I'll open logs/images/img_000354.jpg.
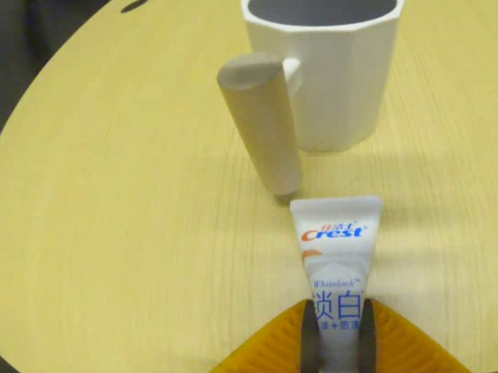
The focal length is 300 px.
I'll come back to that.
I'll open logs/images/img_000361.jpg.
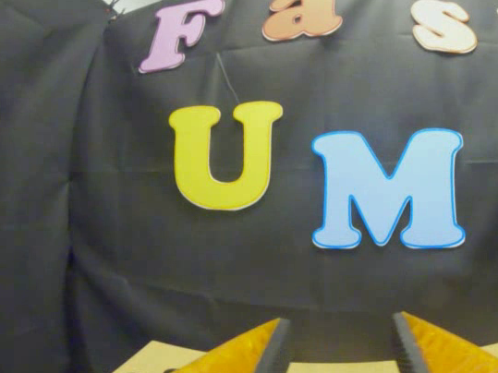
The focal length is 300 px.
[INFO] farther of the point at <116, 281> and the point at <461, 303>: the point at <116, 281>
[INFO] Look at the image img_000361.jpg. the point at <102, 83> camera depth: 0.694 m
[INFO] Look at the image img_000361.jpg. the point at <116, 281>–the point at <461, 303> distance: 0.795 m
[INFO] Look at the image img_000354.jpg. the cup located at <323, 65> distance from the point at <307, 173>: 0.085 m
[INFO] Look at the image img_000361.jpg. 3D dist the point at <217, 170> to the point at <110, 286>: 0.471 m
